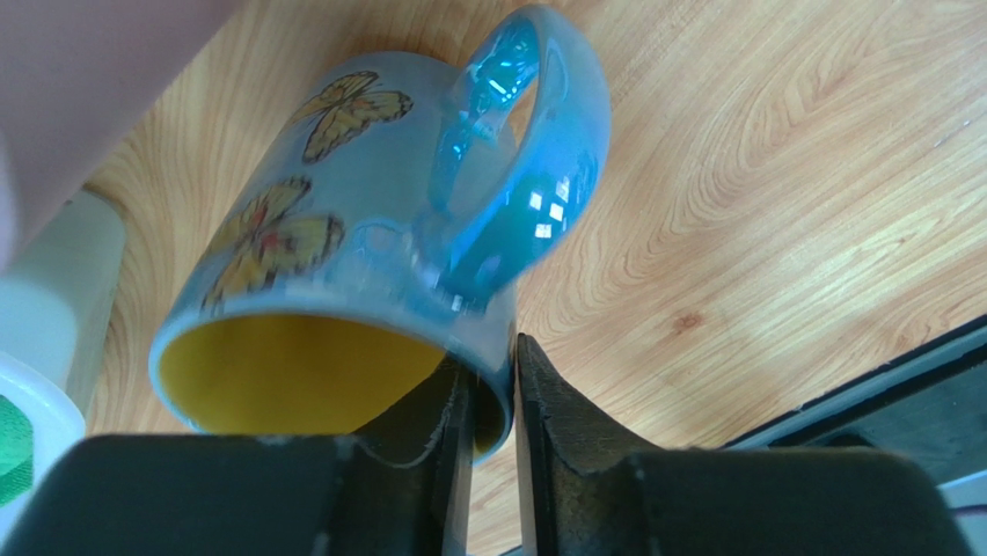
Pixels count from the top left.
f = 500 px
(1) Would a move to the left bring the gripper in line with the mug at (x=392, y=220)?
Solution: Yes
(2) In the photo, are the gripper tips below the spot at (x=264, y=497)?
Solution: No
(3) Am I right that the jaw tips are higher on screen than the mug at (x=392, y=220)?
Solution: No
